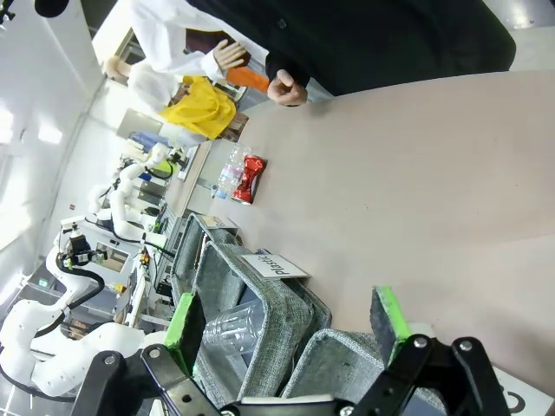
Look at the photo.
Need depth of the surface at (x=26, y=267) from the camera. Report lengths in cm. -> 373.4 centimeters
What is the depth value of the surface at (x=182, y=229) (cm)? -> 225.9 centimeters
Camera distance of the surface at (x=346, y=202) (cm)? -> 46.9 centimeters
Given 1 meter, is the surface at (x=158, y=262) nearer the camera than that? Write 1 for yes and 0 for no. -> 0
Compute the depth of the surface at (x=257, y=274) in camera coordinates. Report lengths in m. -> 0.449 meters
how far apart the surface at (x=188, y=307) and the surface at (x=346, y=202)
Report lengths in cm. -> 37.6 centimeters
